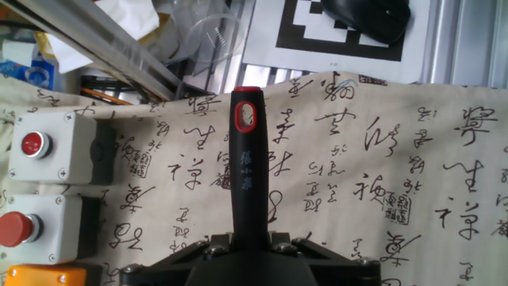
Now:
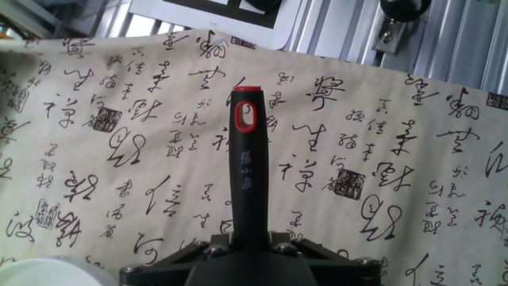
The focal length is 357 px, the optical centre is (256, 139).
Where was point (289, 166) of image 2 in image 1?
[447, 211]
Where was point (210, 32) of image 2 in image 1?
[335, 74]
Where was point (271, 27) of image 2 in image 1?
[399, 60]
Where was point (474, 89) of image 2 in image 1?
out of view
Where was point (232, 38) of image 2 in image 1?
[360, 77]
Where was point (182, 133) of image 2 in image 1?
[320, 185]
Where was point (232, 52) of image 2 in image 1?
[363, 92]
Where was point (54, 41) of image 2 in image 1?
[179, 102]
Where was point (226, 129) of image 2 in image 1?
[367, 176]
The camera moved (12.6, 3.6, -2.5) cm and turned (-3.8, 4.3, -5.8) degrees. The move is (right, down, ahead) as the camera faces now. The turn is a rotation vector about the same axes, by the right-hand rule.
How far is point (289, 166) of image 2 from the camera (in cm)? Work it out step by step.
In image 1: (447, 211)
Lens distortion: small
Corrected for the turn = (447, 211) rotated by (3.8, -4.3, 5.8) degrees = (405, 201)
Shift in x = 405 − 289 = 116 px
Pixels from centre = 405 − 256 = 149 px
Depth = (focal length × move right − pixels from centre × move ahead) / shift = (357 × 12.6 − 149 × (-2.5)) / 116 = (4498.2 − (-372.5)) / 116 = 4870.7 / 116 = 42.0 cm
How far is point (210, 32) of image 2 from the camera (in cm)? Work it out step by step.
In image 1: (335, 74)
Lens distortion: small
Corrected for the turn = (335, 74) rotated by (3.8, -4.3, 5.8) degrees = (316, 57)
Shift in x = 316 − 210 = 106 px
Pixels from centre = 316 − 256 = 60 px
Depth = (focal length × move right − pixels from centre × move ahead) / shift = (357 × 12.6 − 60 × (-2.5)) / 106 = (4498.2 − (-150)) / 106 = 4648.2 / 106 = 43.9 cm
